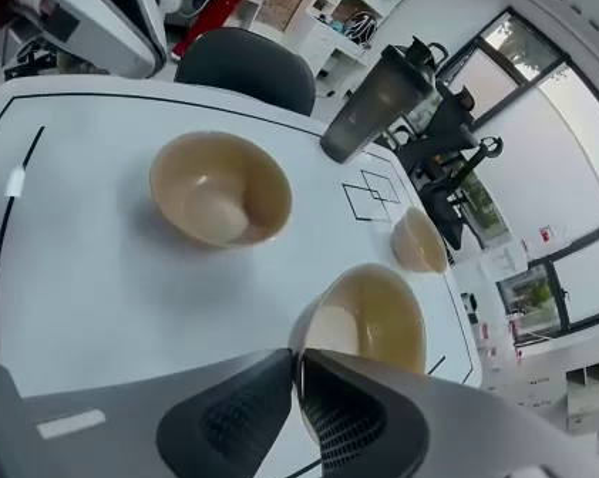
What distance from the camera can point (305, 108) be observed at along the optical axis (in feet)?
2.193

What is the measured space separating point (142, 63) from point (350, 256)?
2161 mm

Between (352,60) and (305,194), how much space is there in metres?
3.168

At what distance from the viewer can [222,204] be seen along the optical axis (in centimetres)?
20.7

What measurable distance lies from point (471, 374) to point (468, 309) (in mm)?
2084

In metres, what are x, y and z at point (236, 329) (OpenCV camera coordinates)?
(-0.053, 0.077, 0.171)

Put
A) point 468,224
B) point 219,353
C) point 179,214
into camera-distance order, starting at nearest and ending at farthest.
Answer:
point 219,353 → point 179,214 → point 468,224

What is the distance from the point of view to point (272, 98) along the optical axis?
0.632 metres

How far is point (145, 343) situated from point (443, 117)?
254.4cm

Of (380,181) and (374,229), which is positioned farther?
(380,181)

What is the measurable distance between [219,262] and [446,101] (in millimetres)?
2461

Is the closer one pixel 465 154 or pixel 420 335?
pixel 420 335

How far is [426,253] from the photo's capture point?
34.3 cm

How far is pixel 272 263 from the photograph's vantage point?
0.215m

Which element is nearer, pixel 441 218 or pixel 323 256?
pixel 323 256

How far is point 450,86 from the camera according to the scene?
6.836 feet

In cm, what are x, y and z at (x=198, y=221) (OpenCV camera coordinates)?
(-9.3, -1.6, 18.7)

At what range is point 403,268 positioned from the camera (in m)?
0.329

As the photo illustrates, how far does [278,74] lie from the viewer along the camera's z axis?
0.577 metres

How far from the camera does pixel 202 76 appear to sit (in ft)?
1.681

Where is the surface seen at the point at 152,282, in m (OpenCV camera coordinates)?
(-0.117, 0.035, 0.152)

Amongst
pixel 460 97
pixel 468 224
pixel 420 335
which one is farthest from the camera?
pixel 460 97

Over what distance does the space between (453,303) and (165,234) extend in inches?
19.45
